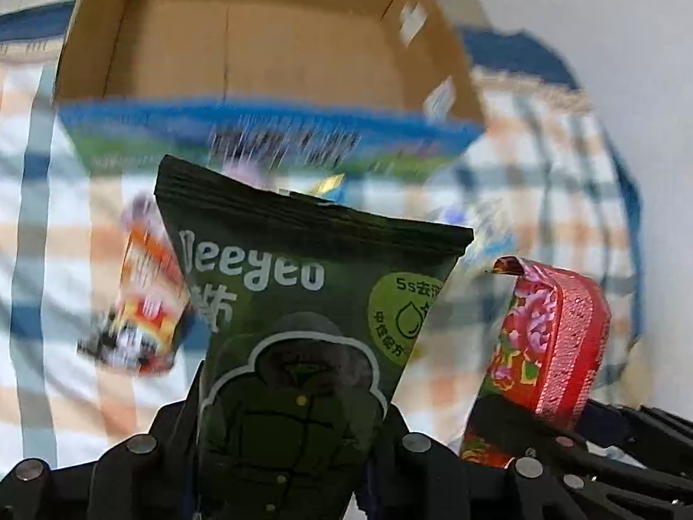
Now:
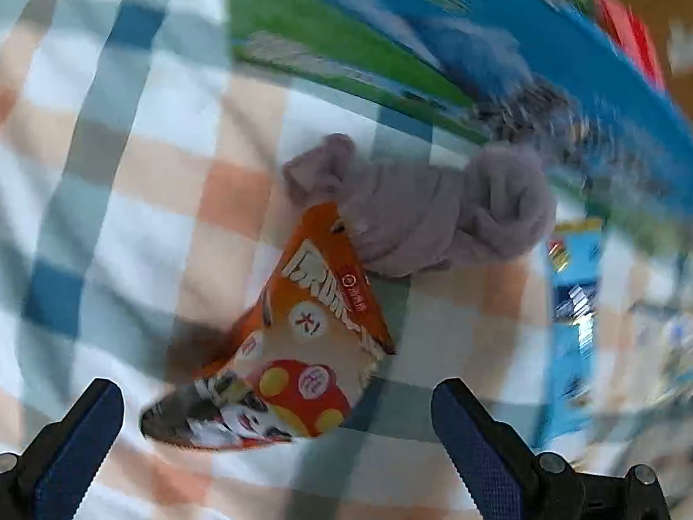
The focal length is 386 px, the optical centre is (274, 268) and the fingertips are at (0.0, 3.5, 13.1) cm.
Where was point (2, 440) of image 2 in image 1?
[9, 421]
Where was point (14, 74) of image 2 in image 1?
out of view
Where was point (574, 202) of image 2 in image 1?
[316, 173]
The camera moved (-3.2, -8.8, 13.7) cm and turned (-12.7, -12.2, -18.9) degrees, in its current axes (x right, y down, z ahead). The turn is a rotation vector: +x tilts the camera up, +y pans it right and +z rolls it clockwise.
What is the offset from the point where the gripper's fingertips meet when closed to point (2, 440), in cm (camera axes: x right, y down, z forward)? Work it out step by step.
In image 1: (9, 421)
Lens distortion: too large to triangulate
Estimated depth ≈ 14.4 cm
Right of the camera ≈ -13.7 cm
Down from the camera ≈ 8.6 cm
From the fingertips = (right, down, depth) - fingertips = (-13.7, 8.6, 14.4) - (0.0, 3.5, 13.1) = (-13.7, 5.1, 1.3) cm
Between the fingers? no
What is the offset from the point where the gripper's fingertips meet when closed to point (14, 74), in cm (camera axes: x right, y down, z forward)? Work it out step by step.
In image 1: out of view, so can't triangulate
Estimated depth ≈ 14.9 cm
Right of the camera ≈ -13.6 cm
Down from the camera ≈ -10.2 cm
From the fingertips = (right, down, depth) - fingertips = (-13.6, -10.2, 14.9) - (0.0, 3.5, 13.1) = (-13.6, -13.7, 1.8) cm
Between the fingers? no
